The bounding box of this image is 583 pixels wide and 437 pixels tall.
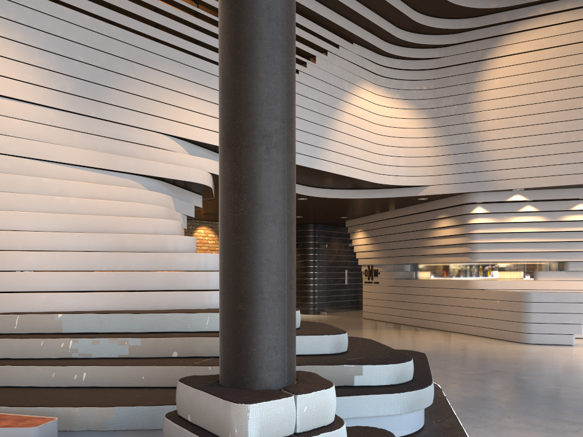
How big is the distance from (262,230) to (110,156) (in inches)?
150

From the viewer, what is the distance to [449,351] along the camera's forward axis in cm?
813

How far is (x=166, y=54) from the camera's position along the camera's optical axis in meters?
6.45

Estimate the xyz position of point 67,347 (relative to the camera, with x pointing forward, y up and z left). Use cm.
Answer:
(408, -102, 178)

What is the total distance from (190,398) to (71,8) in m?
4.80

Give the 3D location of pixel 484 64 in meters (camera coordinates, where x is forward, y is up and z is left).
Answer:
(9.81, 2.72, -3.45)

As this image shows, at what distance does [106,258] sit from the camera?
477cm

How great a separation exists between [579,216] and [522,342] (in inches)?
98.1

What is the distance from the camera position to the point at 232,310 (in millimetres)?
2403

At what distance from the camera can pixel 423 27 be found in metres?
9.79

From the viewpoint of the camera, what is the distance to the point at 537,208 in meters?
9.64

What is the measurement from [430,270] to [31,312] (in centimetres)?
939

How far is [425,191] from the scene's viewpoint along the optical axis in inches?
397

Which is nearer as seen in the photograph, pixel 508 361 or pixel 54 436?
pixel 54 436

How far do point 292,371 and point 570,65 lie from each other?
8796 millimetres

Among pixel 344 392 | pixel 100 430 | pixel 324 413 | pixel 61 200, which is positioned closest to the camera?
pixel 324 413

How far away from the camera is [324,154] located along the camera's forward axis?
28.4 feet

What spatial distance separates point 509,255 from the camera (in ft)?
33.0

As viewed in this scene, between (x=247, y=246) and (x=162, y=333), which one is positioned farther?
(x=162, y=333)

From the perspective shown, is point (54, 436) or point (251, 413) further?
point (54, 436)

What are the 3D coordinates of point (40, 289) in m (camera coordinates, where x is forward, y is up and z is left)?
(4.54, -0.62, 2.19)

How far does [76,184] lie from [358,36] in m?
5.84

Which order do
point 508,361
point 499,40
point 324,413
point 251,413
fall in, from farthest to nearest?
point 499,40
point 508,361
point 324,413
point 251,413
